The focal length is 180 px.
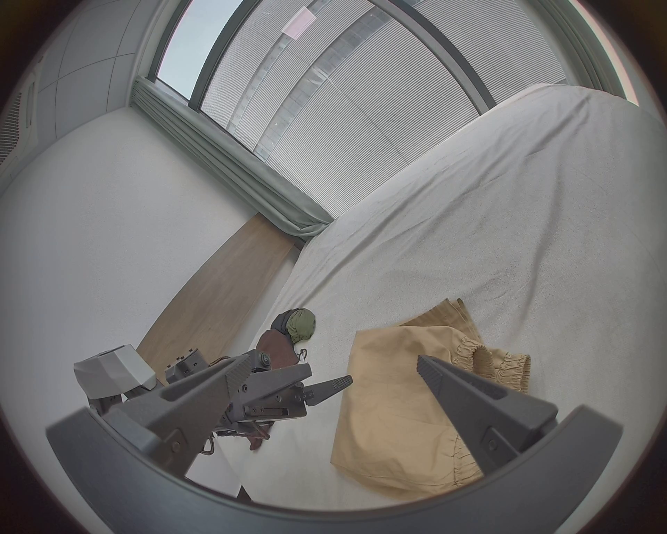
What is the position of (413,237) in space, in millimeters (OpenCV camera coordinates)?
(214, -79, 450)

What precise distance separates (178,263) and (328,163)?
46.01 inches

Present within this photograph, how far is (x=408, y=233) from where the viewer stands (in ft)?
1.576

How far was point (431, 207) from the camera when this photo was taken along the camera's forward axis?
46.9 centimetres

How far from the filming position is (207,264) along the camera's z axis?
951 millimetres

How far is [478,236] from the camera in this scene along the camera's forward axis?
0.287 meters

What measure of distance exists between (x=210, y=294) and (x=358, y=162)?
1241mm

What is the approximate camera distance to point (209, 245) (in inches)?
40.69

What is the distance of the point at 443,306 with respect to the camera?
24.0cm

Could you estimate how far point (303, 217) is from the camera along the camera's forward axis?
1341 millimetres

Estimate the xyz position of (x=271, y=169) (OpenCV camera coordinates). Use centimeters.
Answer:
(-44.6, -71.4, 118.0)

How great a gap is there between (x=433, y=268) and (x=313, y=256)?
80.6cm

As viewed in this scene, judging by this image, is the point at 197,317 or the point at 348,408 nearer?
the point at 348,408

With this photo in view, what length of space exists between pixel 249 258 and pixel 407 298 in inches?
42.48

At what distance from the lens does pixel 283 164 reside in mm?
1232

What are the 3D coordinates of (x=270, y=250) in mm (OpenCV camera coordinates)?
(-462, -128, 1281)

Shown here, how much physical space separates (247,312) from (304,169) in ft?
3.468

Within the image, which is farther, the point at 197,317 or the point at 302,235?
the point at 302,235

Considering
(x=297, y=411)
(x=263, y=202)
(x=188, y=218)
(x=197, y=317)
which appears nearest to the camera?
(x=297, y=411)

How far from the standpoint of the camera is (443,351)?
0.183m

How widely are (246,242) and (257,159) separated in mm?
613

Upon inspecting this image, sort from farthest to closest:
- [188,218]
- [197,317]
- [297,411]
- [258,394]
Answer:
1. [188,218]
2. [197,317]
3. [297,411]
4. [258,394]

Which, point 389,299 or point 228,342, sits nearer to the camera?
point 389,299
